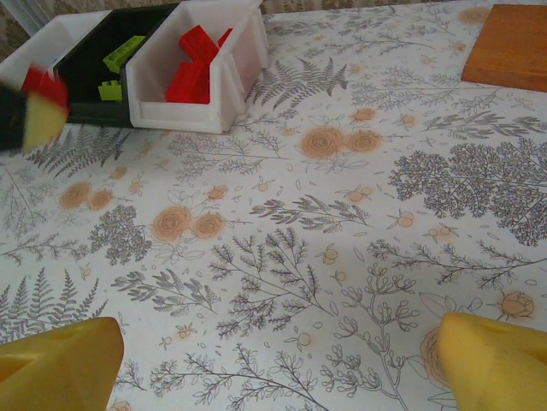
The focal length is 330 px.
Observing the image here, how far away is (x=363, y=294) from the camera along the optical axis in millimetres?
248

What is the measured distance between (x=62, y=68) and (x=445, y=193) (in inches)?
18.27

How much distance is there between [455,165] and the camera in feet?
0.96

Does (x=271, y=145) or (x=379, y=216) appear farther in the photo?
(x=271, y=145)

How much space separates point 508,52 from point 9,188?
600 millimetres

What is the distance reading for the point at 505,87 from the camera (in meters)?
0.33

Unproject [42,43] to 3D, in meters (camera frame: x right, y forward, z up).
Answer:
(-0.356, 0.503, 0.246)

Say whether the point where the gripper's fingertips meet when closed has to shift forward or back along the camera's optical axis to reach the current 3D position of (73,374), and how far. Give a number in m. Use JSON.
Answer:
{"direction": "back", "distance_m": 0.020}

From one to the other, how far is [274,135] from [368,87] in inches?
4.77

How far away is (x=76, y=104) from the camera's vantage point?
424 mm

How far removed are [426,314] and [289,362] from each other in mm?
101

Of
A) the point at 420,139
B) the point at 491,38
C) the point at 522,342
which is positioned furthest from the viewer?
the point at 491,38

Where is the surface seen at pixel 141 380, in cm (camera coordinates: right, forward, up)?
(-10.1, 24.9, -13.2)

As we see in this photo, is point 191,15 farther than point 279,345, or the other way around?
point 191,15

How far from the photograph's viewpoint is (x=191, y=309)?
0.27 m

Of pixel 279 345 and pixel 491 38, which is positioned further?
pixel 491 38

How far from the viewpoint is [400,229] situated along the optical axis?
0.888 feet

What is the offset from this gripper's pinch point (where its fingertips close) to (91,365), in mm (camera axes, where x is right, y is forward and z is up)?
(-46, -13, -3)

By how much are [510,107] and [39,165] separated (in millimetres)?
556

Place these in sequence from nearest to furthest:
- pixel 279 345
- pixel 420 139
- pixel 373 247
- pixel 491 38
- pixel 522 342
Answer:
1. pixel 522 342
2. pixel 279 345
3. pixel 373 247
4. pixel 420 139
5. pixel 491 38

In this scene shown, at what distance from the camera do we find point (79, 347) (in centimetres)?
7.6

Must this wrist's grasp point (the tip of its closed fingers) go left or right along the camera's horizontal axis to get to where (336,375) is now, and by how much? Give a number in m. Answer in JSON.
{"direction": "right", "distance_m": 0.039}

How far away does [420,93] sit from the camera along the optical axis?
13.87 inches

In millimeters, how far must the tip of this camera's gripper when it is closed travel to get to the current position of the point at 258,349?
165

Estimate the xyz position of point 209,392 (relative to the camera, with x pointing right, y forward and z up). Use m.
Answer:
(-0.047, 0.233, -0.132)

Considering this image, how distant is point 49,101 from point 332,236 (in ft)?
0.76

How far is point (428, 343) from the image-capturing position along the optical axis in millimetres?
219
